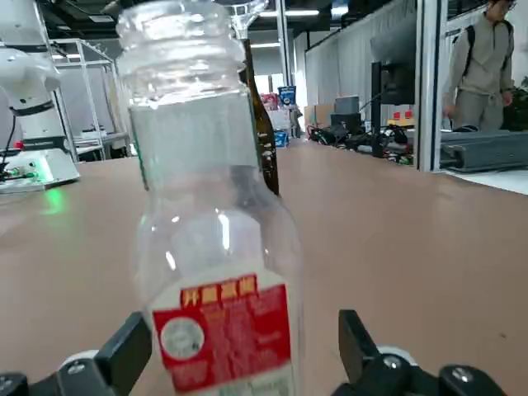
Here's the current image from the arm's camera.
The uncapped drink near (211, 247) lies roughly 6.9 cm from the fingertips.
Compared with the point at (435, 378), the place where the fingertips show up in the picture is higher.
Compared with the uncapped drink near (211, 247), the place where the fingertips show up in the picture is lower.
